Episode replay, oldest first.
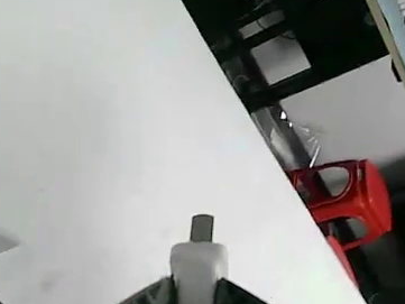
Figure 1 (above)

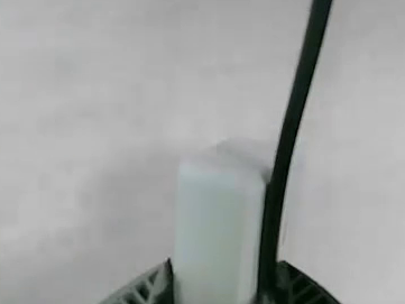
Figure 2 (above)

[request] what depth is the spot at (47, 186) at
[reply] About 15.6 centimeters.
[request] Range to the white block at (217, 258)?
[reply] About 11.8 centimeters.
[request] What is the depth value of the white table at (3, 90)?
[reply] About 13.9 centimeters.
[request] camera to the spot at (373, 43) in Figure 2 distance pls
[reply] About 15.7 centimeters.
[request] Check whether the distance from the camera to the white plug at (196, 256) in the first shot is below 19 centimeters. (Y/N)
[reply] Y.
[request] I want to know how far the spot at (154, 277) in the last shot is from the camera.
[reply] About 12.1 centimeters.
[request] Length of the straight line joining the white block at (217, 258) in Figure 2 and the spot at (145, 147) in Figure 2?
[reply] About 5.2 centimeters.
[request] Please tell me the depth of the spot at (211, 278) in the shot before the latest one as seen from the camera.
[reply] About 11.8 centimeters.
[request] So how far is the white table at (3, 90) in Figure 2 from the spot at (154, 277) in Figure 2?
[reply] About 6.5 centimeters.
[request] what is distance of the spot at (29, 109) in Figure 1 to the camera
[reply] About 23.4 centimeters.
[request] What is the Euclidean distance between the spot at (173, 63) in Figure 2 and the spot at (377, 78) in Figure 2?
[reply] About 6.6 centimeters.
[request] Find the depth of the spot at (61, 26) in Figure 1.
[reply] About 26.4 centimeters.
